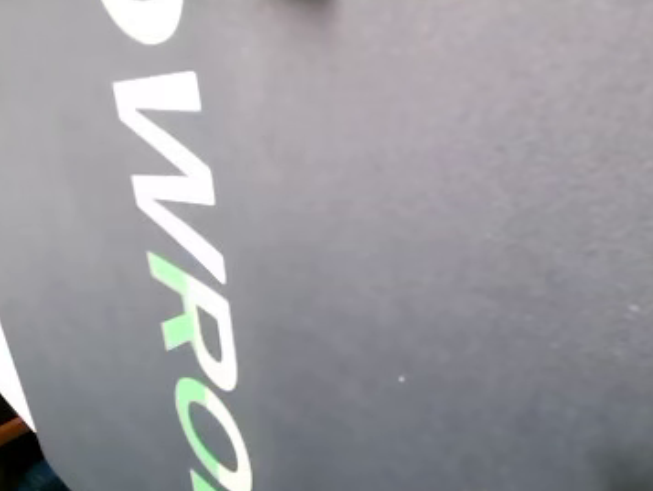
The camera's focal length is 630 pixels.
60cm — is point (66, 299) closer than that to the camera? yep
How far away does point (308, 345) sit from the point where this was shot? about 13.7cm
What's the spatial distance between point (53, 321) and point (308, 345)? about 17.2cm
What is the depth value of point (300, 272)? about 12.9cm
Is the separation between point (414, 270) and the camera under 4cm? nope
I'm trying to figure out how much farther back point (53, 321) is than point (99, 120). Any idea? about 10.0cm
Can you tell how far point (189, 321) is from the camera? about 17.8cm
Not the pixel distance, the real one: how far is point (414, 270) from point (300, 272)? about 3.2cm
